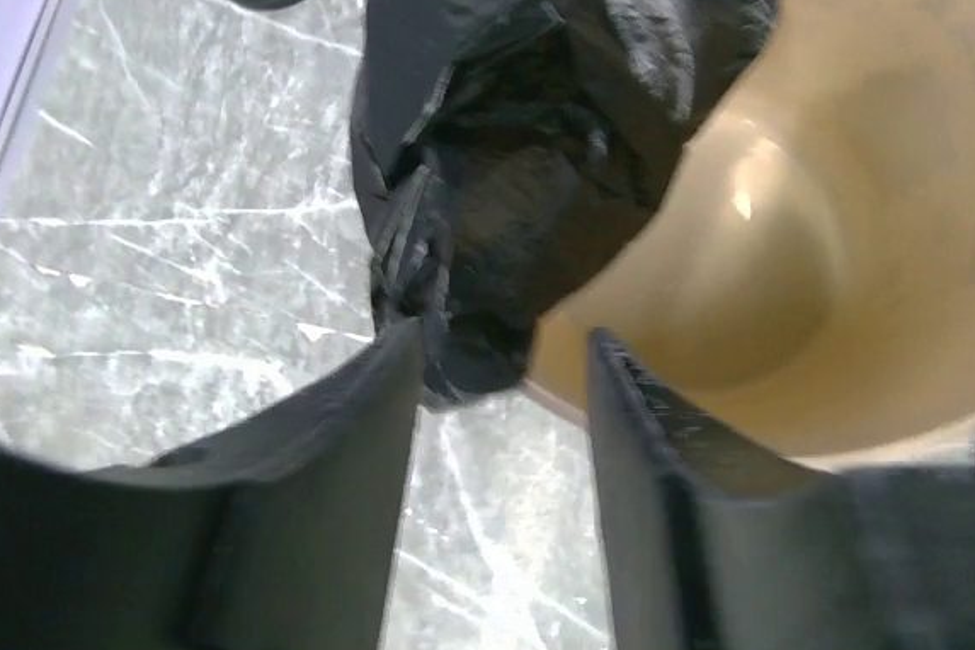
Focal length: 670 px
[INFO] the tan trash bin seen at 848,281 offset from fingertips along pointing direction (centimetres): 17.1
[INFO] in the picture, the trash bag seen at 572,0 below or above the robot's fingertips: above
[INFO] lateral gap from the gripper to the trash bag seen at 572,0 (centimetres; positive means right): +1.7
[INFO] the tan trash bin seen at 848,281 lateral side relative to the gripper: right
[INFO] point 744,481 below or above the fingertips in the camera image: below
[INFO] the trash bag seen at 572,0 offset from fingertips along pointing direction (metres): 0.097
